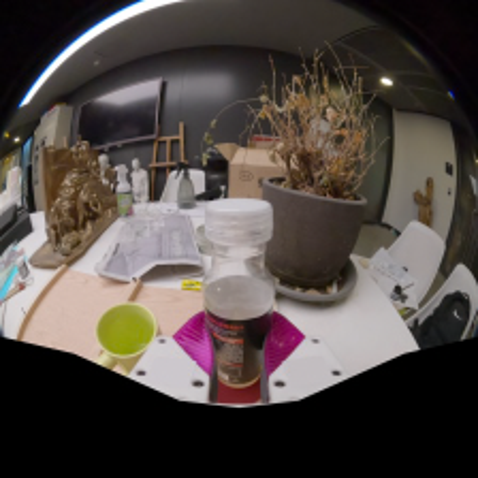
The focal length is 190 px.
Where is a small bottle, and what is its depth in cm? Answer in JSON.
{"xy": [240, 291], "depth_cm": 9.6}
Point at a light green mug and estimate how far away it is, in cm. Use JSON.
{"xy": [124, 331], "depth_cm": 18.3}
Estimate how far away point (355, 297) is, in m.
0.343
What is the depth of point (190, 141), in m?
2.034
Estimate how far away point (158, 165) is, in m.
2.058
